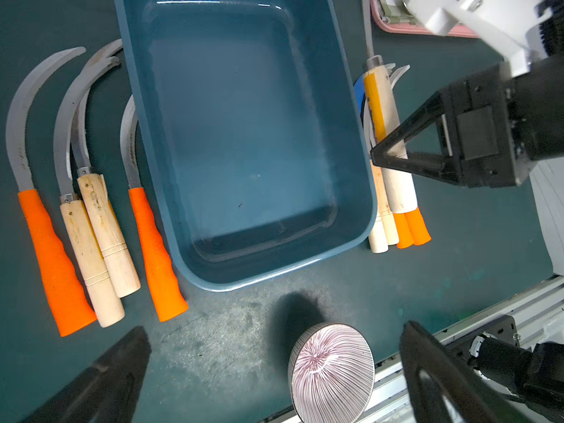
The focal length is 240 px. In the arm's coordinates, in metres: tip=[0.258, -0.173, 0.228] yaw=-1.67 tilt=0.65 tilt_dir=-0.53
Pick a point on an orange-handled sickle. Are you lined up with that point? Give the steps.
Orange-handled sickle: at (163, 283)
Where the gripper would land if lowered vertically: (220, 282)
Gap right in the picture ≈ -0.058 m
Gap up in the picture ≈ -0.007 m
Picture right, in the arm's axes = (cos(yaw), sin(yaw)) = (cos(-1.67), sin(-1.67)) = (-0.099, -0.995)
Picture up, in the arm's axes = (-sin(yaw), cos(yaw)) = (0.995, -0.099)
Move = gap right · picture right + gap up · picture up = -0.058 · (-0.099, -0.995) + (-0.007) · (0.995, -0.099) = (-0.001, 0.058) m
New position = tip + move = (0.258, -0.173) + (-0.001, 0.058) = (0.257, -0.115) m
Length of the move = √((-0.001)² + 0.058²) = 0.058 m
Lined up (within 0.02 m)? 0.058 ≥ 0.02, so no
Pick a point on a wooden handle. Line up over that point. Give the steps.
Wooden handle: at (91, 182)
Where the gripper would land if lowered vertically: (220, 282)
Gap right in the picture ≈ -0.131 m
Gap up in the picture ≈ 0.096 m
Picture right, in the arm's axes = (cos(yaw), sin(yaw)) = (cos(-1.67), sin(-1.67)) = (-0.099, -0.995)
Picture up, in the arm's axes = (-sin(yaw), cos(yaw)) = (0.995, -0.099)
Move = gap right · picture right + gap up · picture up = -0.131 · (-0.099, -0.995) + 0.096 · (0.995, -0.099) = (0.108, 0.121) m
New position = tip + move = (0.258, -0.173) + (0.108, 0.121) = (0.366, -0.052) m
Length of the move = √(0.108² + 0.121²) = 0.162 m
Already lined up (within 0.02 m)? 0.162 ≥ 0.02, so no
